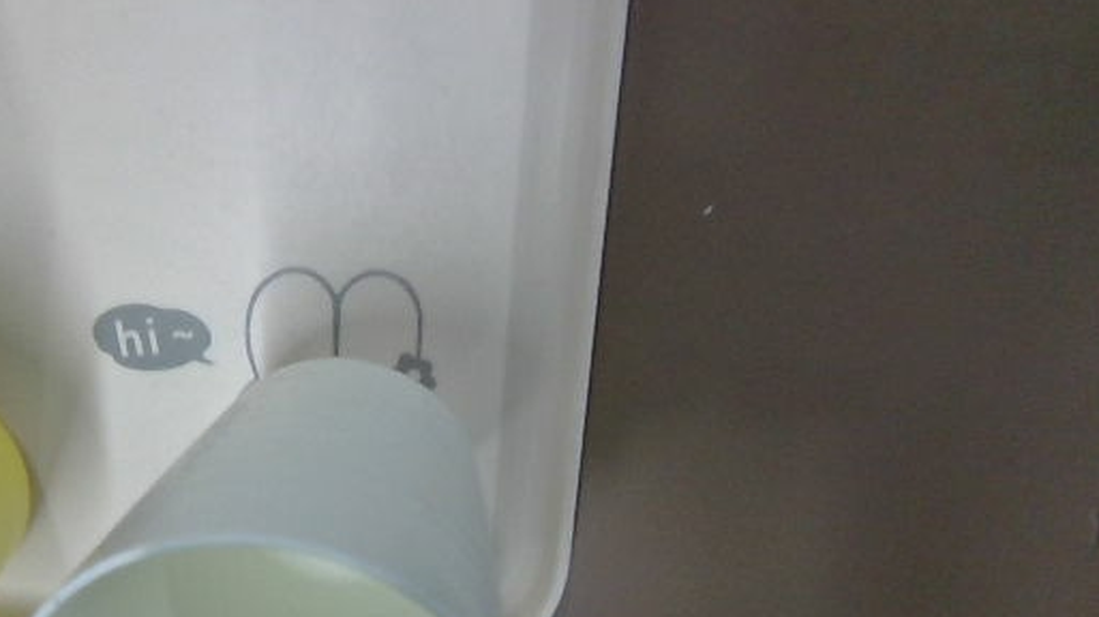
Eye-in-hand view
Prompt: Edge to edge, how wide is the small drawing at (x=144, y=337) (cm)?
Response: 1.5 cm

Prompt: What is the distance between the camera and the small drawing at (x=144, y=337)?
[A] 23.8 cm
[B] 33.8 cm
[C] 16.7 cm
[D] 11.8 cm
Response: [A]

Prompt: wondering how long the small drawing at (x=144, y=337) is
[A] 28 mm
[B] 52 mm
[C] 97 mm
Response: [A]

